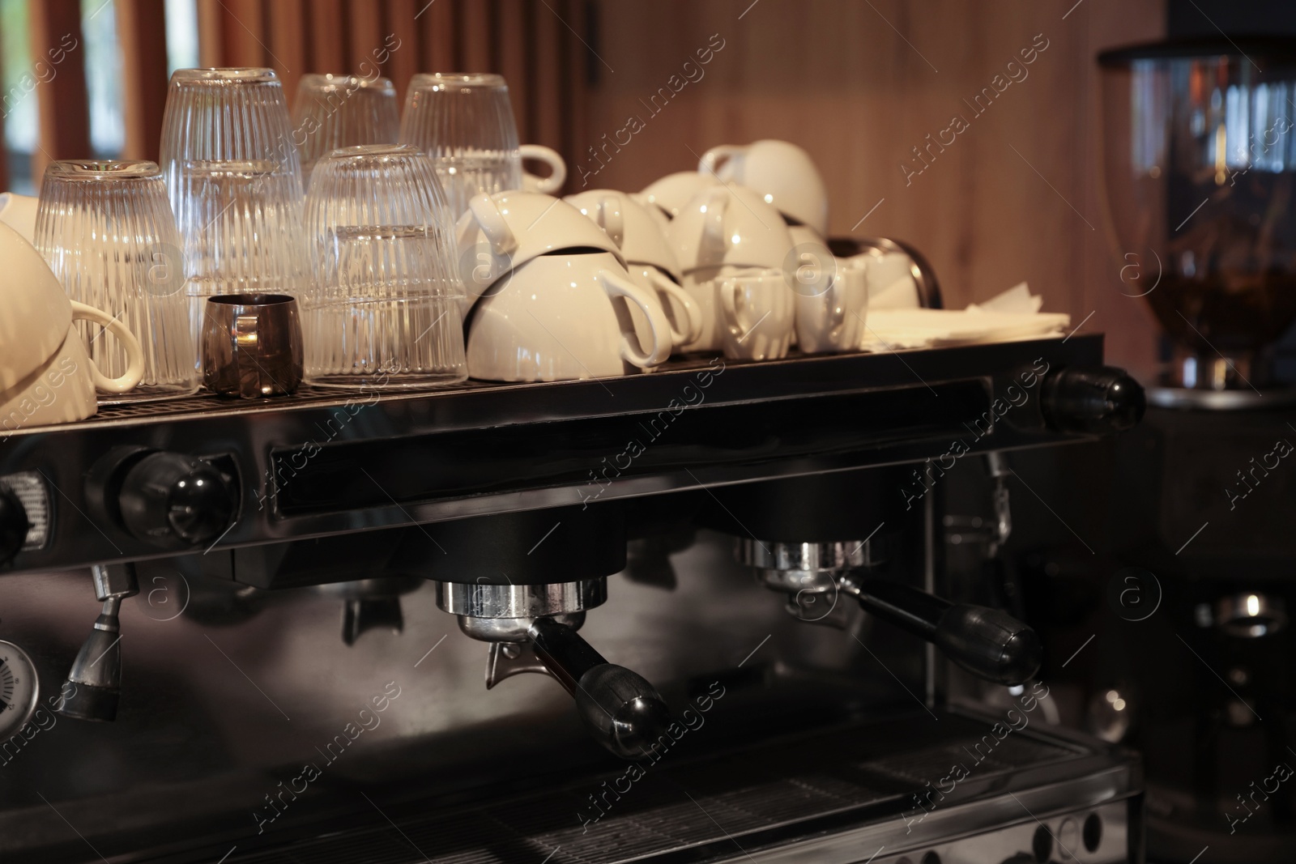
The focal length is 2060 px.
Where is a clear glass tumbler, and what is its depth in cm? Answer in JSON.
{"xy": [233, 183], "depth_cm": 96.7}
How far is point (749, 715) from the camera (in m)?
1.185
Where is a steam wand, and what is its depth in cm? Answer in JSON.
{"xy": [101, 649], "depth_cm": 90.8}
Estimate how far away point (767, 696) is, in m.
1.195
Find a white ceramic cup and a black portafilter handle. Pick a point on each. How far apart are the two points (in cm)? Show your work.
White ceramic cup: pixel (564, 323), depth ≈ 97.2 cm
Black portafilter handle: pixel (957, 628), depth ≈ 103.0 cm
Gap in the image plane ≈ 24.5 cm
Depth gap = 103.0 - 97.2 = 5.8 cm
Total distance = √(gap in the image plane² + depth gap²) = √(24.5² + 5.8²) = 25.2 cm
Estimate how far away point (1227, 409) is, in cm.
136.9
